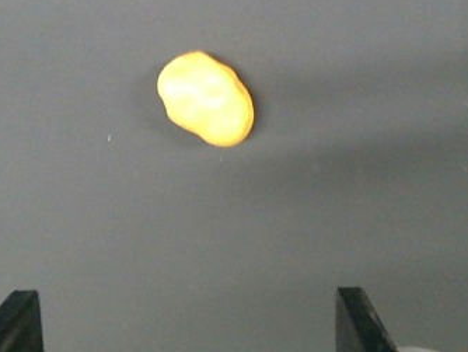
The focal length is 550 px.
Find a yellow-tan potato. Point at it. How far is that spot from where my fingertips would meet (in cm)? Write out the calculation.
Where the fingertips would meet: at (190, 327), depth ≈ 16.4 cm
Yellow-tan potato: at (205, 97), depth ≈ 46.5 cm
Forward = object depth − fingertip depth = 46.5 − 16.4 = 30.1 cm
Right of the fingertips ≈ -0.6 cm
Down from the fingertips ≈ -8.3 cm
Distance = √(forward² + right² + down²) = √(30.1² + (-0.6)² + (-8.3)²) = 31.2 cm
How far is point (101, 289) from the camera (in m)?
0.580
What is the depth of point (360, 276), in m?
0.571
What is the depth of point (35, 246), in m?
0.566
